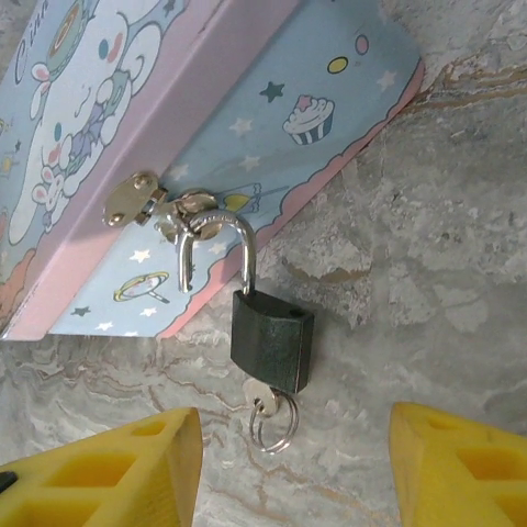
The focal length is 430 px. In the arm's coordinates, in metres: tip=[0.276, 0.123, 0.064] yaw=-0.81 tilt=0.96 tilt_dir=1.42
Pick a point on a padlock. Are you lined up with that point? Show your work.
Padlock: at (271, 328)
Where the gripper would land, going straight down: (404, 411)
Offset right in the picture ≈ -0.034 m
Offset up in the picture ≈ 0.027 m
Picture right, in the arm's axes = (cos(yaw), sin(yaw)) = (cos(-0.81), sin(-0.81)) = (0.689, -0.724)
Picture up, in the arm's axes = (-sin(yaw), cos(yaw)) = (0.724, 0.689)
Move = offset right × picture right + offset up × picture up = -0.034 × (0.689, -0.724) + 0.027 × (0.724, 0.689) = (-0.004, 0.043) m
Target = tip + move = (0.276, 0.123) + (-0.004, 0.043) = (0.272, 0.166) m
Distance to move = √((-0.004)² + 0.043²) = 0.043 m
Lined up (within 0.02 m)? 0.043 ≥ 0.02, so no
